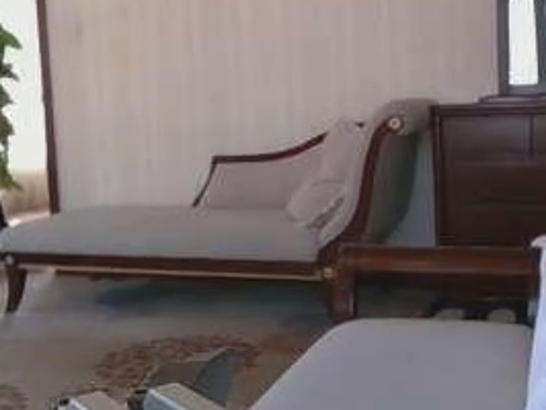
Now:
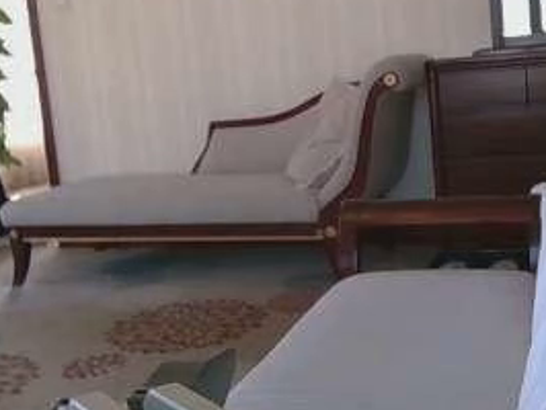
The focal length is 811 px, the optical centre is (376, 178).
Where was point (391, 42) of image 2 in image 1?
[397, 84]
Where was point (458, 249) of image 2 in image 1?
[457, 296]
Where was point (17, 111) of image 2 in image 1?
[21, 136]
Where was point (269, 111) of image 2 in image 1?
[273, 148]
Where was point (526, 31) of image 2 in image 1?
[532, 80]
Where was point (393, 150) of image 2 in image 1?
[394, 193]
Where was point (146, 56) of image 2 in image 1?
[153, 87]
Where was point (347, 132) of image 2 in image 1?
[350, 172]
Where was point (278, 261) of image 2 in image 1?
[274, 299]
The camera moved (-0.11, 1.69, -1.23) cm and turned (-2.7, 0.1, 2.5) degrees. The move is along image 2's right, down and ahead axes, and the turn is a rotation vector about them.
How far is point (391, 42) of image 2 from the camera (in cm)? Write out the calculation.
Same point in image 1: (397, 84)
Lens distortion: small
Without the rotation = (397, 84) rotated by (2.7, -0.1, -2.5) degrees = (391, 44)
Parallax in y = 44 - 42 = 2 px, too small to triangulate
Depth ~ 378.4 cm
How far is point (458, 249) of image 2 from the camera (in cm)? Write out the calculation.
Same point in image 1: (457, 296)
Lens distortion: small
Without the rotation = (457, 296) rotated by (2.7, -0.1, -2.5) degrees = (459, 254)
Parallax in y = 254 - 249 = 5 px, too small to triangulate
Depth ~ 336.2 cm
